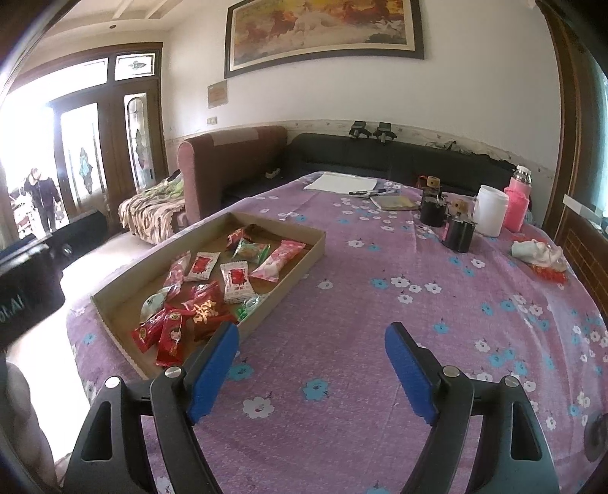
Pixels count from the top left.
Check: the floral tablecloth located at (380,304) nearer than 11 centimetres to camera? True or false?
False.
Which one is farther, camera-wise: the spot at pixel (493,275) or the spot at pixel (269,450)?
spot at pixel (493,275)
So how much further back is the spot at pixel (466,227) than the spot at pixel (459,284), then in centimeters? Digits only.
4.9
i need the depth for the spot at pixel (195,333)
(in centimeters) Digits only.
20.6
